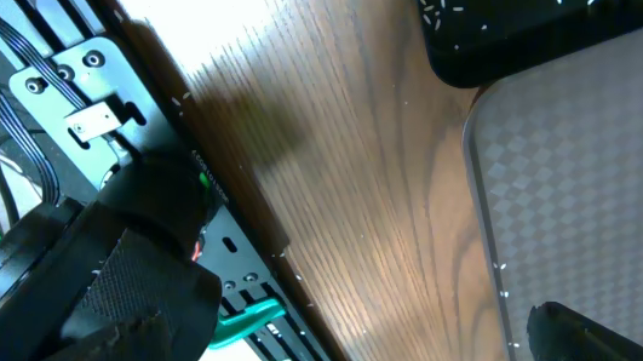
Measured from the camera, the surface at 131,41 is 24.3 centimetres away.
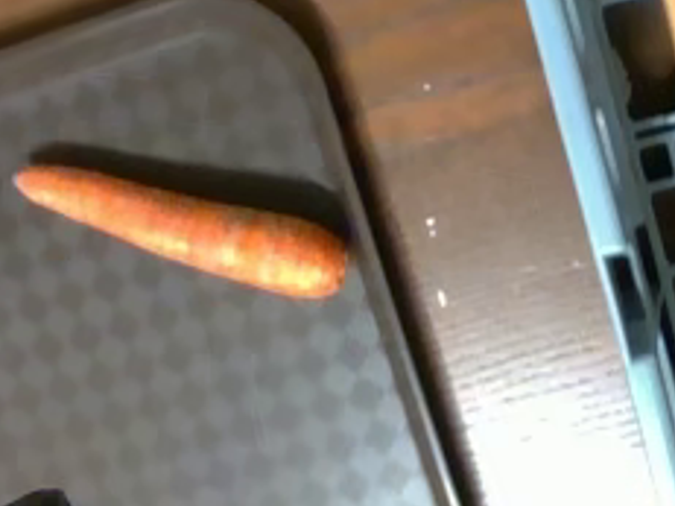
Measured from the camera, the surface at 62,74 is 39.8 centimetres away.
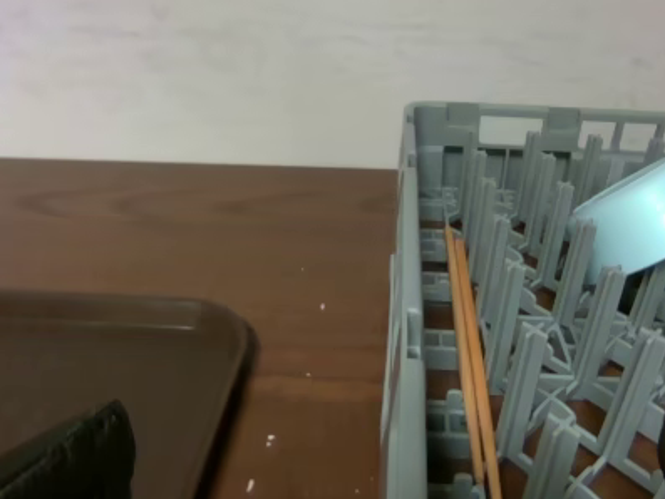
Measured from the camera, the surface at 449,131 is 50.2 centimetres away.
